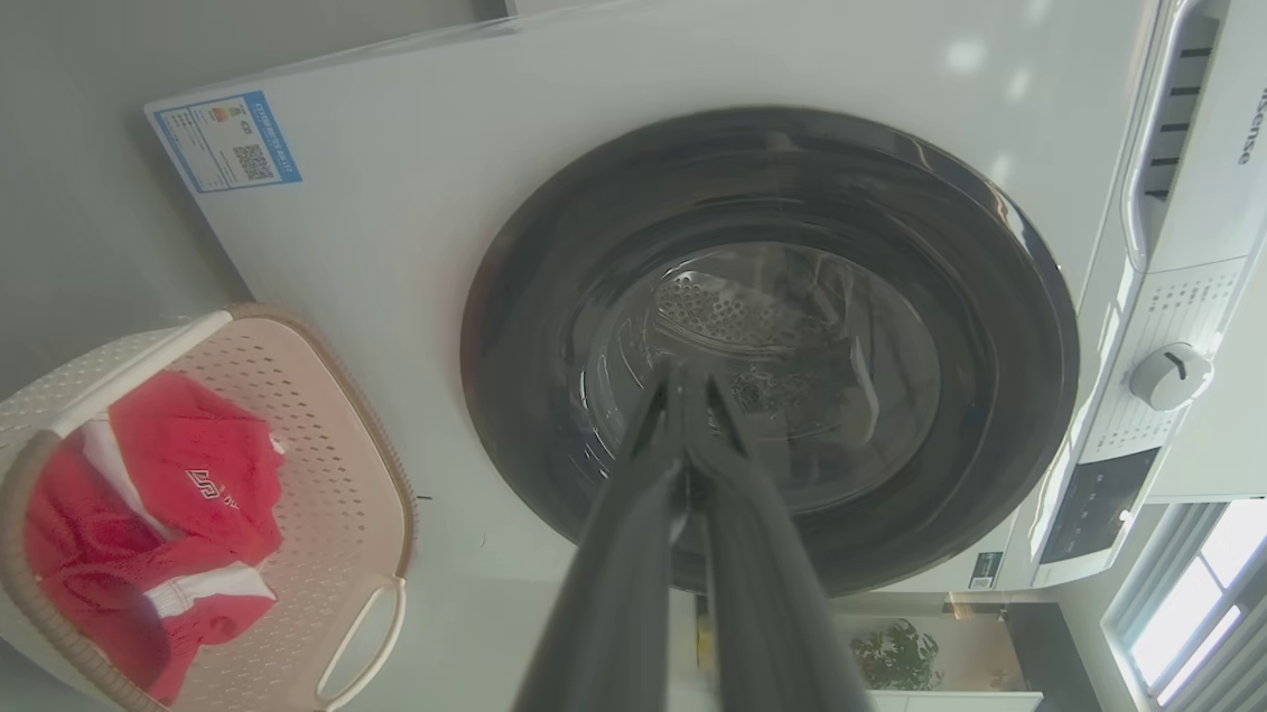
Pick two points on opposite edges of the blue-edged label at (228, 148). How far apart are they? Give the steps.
True span ≈ 6.7 cm
Opposite edges: (218, 99), (236, 187)
Apparent span = √((236 − 218)² + (187 − 99)²) = 90 px
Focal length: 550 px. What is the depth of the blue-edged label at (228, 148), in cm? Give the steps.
Distance = focal length × true span / apparent span = 550 × 6.7 / 90 = 40.9 cm
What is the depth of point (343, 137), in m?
0.390
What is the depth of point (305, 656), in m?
0.436
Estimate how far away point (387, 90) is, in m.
0.367
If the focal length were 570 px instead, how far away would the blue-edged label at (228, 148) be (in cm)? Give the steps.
Distance = focal length × true span / apparent span = 570 × 6.7 / 90 = 42.4 cm
